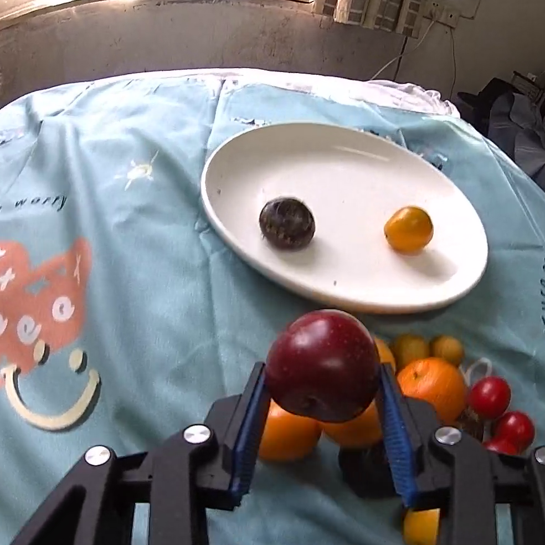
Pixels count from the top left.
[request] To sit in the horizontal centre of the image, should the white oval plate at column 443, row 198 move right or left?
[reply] Left
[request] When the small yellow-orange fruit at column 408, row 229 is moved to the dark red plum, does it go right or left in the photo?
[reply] Left
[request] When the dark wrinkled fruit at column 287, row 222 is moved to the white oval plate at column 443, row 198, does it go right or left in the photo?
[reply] Right
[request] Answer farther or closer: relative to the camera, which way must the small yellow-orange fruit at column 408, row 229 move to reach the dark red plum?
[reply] Closer
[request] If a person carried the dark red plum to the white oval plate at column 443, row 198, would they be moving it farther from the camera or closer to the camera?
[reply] Farther
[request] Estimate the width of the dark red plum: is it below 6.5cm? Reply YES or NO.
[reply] YES
